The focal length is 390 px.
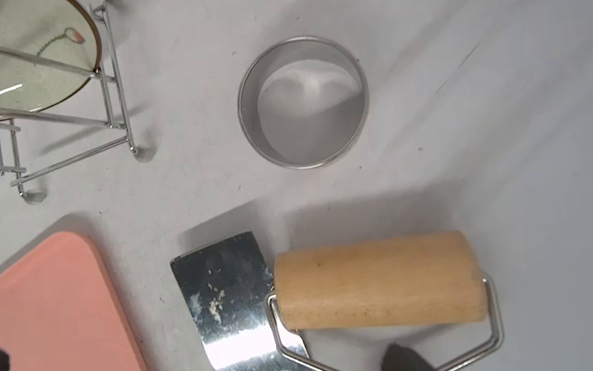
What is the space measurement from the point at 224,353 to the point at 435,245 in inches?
5.61

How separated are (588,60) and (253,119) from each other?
0.169m

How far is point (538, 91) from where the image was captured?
23.2 centimetres

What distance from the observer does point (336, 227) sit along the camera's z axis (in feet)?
0.825

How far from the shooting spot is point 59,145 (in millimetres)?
292

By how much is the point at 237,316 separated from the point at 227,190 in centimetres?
7.5

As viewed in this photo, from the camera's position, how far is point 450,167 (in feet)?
0.786

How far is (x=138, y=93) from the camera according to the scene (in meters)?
0.277

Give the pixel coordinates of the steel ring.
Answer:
(304, 101)

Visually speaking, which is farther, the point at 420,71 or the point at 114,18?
the point at 114,18

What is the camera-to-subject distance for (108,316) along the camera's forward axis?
0.923ft

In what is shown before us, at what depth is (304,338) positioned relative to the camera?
0.835ft

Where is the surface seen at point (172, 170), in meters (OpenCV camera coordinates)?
(-0.092, -0.010, 0.272)

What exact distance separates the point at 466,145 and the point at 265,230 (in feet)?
0.399

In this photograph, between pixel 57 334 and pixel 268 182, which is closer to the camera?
pixel 268 182

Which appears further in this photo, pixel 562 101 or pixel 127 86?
pixel 127 86

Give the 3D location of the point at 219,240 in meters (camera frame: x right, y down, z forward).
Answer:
(-0.052, 0.033, 0.252)

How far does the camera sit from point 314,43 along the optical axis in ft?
0.750
